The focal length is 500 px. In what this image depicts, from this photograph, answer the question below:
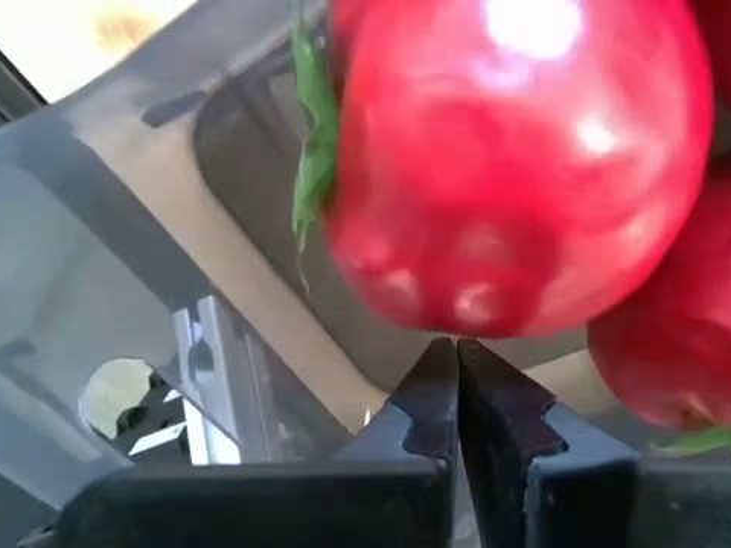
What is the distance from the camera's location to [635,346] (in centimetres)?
9.1

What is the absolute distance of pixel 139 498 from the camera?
0.036 meters

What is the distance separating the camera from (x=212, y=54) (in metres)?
0.125

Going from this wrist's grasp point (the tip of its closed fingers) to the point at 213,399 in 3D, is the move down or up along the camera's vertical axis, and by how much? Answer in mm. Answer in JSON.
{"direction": "down", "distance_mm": 20}

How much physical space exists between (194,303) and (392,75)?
0.407 ft

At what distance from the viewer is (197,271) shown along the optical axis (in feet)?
0.536

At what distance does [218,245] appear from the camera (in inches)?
6.16

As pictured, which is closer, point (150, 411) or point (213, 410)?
point (213, 410)

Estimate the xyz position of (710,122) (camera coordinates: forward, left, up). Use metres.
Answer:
(0.069, -0.052, 0.023)

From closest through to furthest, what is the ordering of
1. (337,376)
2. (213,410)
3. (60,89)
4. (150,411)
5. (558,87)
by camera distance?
(558,87) < (60,89) < (213,410) < (337,376) < (150,411)

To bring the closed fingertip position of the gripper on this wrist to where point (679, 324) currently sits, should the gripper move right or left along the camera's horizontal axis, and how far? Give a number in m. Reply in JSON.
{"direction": "right", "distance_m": 0.033}

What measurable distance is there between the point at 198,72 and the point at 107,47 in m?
0.023

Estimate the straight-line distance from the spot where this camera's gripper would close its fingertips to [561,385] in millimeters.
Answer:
72

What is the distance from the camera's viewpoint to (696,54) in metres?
0.066

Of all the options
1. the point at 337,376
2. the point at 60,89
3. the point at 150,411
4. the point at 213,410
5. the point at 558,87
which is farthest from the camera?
the point at 150,411

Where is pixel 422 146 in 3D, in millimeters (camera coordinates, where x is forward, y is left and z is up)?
(68, -8, 18)

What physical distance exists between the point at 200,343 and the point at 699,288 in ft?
0.472

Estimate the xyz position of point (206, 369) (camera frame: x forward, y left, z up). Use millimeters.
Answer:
(166, 51, -31)

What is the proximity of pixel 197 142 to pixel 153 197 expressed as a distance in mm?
24

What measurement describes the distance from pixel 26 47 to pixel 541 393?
0.148 m

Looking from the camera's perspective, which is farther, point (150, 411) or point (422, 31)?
point (150, 411)

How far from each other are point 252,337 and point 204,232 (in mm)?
39

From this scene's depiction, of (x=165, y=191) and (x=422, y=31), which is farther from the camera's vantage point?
(x=165, y=191)

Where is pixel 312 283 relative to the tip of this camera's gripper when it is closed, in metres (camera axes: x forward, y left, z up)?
(0.051, 0.038, 0.016)

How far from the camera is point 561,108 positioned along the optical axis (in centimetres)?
6.2

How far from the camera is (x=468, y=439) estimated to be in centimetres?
8.6

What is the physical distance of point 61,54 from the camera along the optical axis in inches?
5.24
